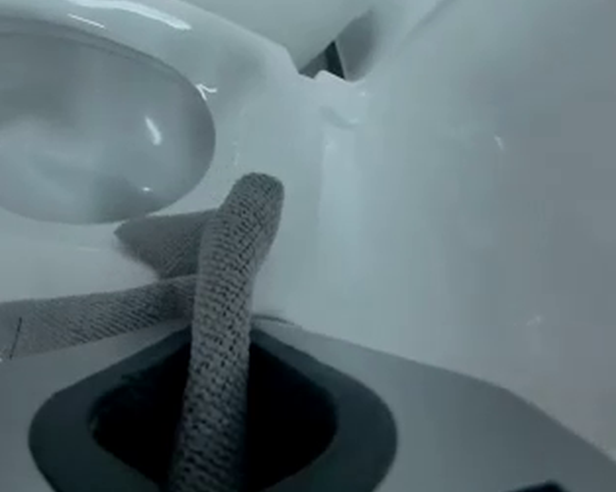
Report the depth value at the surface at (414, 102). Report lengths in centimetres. 26.6 centimetres.
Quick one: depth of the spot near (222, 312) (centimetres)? 9.4 centimetres.
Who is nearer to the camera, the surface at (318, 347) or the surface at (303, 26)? The surface at (318, 347).
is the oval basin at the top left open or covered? open
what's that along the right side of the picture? it's a smooth, shiny, pale surface.
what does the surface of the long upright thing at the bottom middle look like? it's grey with a bumpy, knit-like texture.
